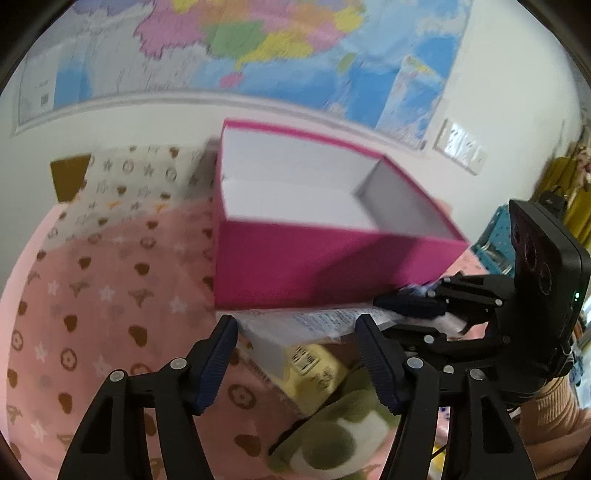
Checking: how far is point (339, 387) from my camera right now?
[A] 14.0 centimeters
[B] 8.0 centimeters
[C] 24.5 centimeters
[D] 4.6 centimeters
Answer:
[A] 14.0 centimeters
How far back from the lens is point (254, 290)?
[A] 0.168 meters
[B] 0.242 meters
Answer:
[A] 0.168 meters
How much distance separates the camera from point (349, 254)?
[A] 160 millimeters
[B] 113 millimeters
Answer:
[A] 160 millimeters
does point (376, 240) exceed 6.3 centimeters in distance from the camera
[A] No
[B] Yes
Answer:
[B] Yes
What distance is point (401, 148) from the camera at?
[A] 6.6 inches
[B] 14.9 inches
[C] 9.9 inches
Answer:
[B] 14.9 inches
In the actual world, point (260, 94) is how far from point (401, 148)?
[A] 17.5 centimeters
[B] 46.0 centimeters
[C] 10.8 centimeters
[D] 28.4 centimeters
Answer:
[D] 28.4 centimeters
